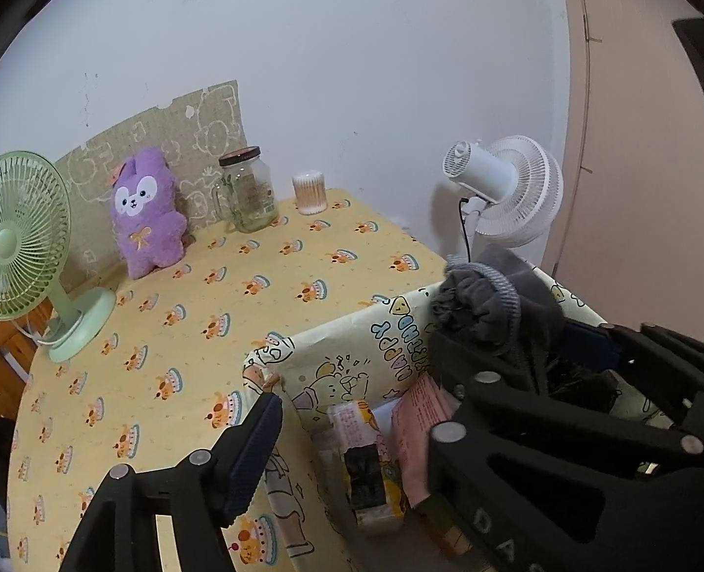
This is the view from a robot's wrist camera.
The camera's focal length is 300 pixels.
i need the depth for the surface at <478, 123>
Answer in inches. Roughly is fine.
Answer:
Roughly 28 inches
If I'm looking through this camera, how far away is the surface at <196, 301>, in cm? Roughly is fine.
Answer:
Roughly 36 centimeters
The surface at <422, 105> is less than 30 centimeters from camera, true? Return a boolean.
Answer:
False
